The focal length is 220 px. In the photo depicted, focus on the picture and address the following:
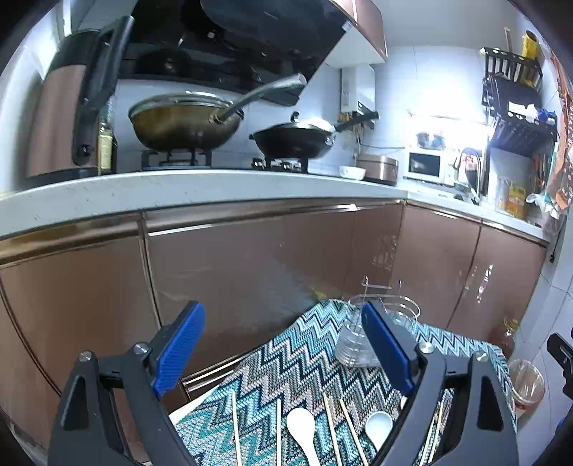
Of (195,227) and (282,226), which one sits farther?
(282,226)

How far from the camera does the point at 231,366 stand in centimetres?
41.8

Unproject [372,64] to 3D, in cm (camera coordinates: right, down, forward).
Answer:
(79.6, -158.0, 137.4)

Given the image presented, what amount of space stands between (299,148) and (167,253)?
59.7 cm

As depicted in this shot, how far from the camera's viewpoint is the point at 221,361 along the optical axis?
0.40m

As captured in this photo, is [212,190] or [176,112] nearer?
[212,190]

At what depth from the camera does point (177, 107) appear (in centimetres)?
37.3

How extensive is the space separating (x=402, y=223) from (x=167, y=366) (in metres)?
1.23

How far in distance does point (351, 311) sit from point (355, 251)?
219 mm

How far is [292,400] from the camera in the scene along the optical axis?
0.975ft

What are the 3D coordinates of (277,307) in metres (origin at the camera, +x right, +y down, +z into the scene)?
(-0.014, 0.150, 0.483)

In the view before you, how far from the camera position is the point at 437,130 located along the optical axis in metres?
1.18

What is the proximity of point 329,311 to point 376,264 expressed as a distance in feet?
1.47

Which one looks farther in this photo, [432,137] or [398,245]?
[432,137]

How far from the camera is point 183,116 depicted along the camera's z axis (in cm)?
39.5

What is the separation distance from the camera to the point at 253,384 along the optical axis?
323 mm

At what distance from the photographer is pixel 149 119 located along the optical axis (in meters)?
0.38

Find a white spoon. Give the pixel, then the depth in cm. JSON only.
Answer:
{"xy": [303, 428], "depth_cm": 23.5}
